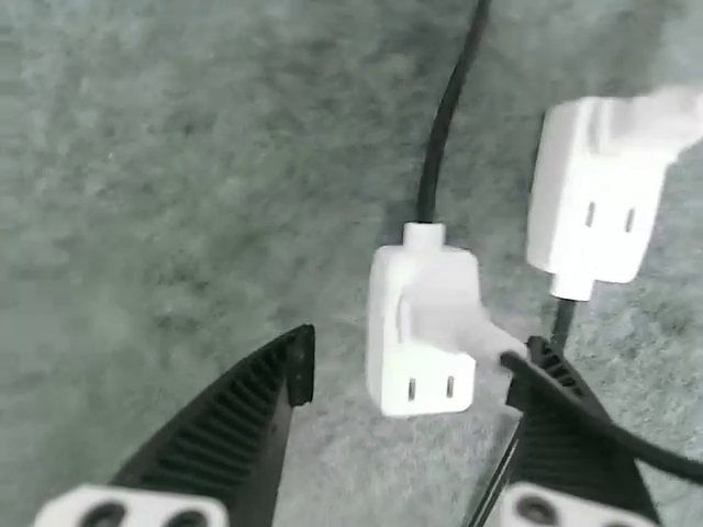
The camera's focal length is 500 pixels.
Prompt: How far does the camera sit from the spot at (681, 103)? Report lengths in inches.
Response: About 4.6 in

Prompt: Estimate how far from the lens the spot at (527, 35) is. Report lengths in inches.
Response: About 5.9 in

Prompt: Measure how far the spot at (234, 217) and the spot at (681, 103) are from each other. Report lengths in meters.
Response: About 0.121 m

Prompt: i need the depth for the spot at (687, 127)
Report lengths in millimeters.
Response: About 117 mm

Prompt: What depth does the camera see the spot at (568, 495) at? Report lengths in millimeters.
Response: About 78 mm

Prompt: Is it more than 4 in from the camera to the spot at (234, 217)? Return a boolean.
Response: True

